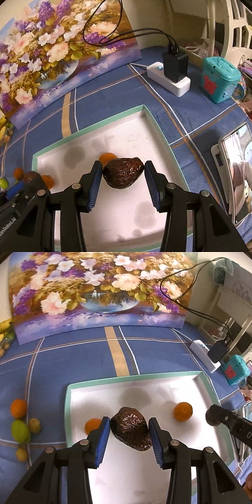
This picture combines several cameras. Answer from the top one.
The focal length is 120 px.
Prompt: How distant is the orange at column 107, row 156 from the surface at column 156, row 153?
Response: About 8.1 cm

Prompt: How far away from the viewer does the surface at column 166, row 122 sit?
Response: About 21.7 cm

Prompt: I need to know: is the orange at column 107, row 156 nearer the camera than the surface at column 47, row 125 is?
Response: Yep

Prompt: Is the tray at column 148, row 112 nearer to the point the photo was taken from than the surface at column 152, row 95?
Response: Yep

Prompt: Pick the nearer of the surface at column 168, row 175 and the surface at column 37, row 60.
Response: The surface at column 168, row 175

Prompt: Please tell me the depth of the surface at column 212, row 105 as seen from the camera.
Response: About 21.0 cm

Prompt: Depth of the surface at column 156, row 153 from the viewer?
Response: About 19.2 cm

